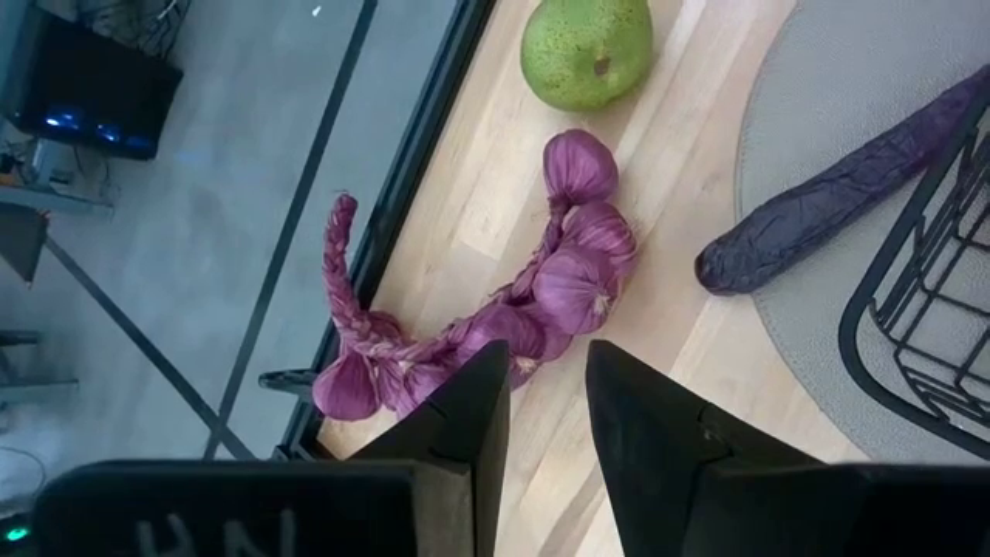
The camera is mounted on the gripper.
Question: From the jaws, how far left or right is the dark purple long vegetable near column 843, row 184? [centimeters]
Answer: 15.9 right

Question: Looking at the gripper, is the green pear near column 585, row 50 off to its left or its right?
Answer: right

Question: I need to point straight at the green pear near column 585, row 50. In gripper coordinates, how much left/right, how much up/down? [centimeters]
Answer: 3.9 right; 8.4 up

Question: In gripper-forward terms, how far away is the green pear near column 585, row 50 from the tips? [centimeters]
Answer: 22.0

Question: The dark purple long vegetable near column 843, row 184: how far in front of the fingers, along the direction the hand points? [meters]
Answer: 0.150

